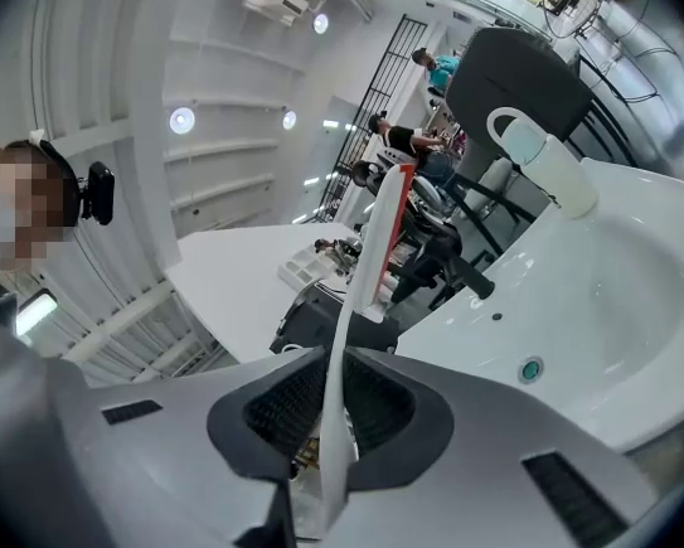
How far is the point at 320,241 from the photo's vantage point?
3098mm

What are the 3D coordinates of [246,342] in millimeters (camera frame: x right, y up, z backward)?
(-903, -660, -1672)

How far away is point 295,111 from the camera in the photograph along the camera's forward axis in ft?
16.350

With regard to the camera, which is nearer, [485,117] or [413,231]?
[485,117]

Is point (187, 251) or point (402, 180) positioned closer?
point (402, 180)

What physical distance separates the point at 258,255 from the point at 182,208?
3.489 meters

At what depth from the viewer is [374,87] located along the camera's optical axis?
3.994 metres

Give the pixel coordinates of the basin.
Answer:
(639, 277)

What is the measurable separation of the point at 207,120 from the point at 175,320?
4.728 m

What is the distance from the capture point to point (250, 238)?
11.446ft

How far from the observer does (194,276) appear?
1.758 meters

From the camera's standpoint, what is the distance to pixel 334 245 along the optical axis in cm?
296.1

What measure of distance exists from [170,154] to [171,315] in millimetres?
3883

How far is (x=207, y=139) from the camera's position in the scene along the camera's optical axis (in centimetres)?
367.3

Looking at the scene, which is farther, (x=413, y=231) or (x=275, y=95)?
(x=275, y=95)

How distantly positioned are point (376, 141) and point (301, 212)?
12.690ft

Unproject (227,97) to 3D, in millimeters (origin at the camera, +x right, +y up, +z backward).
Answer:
(-2842, 4305, -3140)

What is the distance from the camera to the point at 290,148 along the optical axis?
18.954 feet

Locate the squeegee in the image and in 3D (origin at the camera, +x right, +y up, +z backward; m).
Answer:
[378, 234], at (0.024, 0.026, -0.124)
